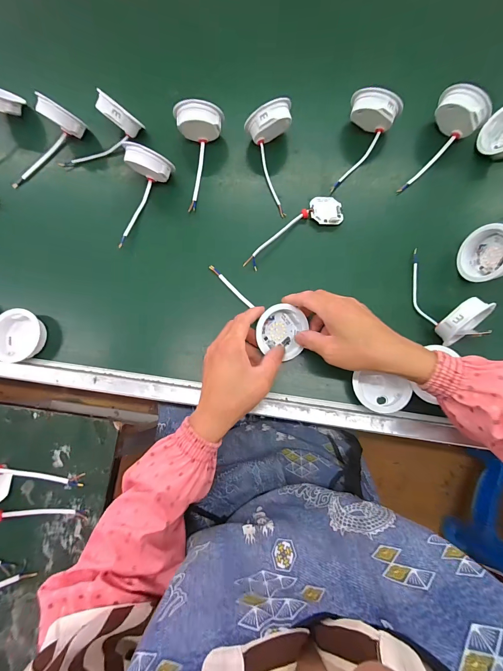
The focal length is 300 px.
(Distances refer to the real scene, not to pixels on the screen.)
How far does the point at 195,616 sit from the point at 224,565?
0.142 feet

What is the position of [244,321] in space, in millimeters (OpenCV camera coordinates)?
(-8, -16, 359)

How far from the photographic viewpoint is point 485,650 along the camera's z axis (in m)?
0.17

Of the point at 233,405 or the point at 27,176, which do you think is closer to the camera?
the point at 233,405

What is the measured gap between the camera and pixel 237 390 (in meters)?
0.32

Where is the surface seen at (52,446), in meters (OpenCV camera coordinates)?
(-0.282, 0.157, 0.428)

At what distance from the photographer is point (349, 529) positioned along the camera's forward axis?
0.866ft

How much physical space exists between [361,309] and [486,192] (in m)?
0.32

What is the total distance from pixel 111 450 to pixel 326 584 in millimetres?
322

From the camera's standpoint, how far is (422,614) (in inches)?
7.83

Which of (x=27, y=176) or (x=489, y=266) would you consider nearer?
(x=489, y=266)

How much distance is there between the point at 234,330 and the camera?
344 millimetres

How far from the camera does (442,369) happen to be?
0.924 ft

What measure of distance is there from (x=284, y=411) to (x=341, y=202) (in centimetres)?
31.8

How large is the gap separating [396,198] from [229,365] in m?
0.36

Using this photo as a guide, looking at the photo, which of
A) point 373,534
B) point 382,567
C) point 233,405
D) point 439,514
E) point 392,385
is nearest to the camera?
point 382,567

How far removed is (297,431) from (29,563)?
415 millimetres

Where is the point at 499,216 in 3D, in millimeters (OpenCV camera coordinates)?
(361, -173, 439)

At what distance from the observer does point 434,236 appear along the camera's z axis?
1.441ft

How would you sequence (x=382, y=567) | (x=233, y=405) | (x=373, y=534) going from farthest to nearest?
(x=233, y=405) → (x=373, y=534) → (x=382, y=567)

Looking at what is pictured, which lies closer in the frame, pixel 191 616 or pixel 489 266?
pixel 191 616

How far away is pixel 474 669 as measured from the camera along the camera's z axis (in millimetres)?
171

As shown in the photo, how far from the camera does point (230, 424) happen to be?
317mm
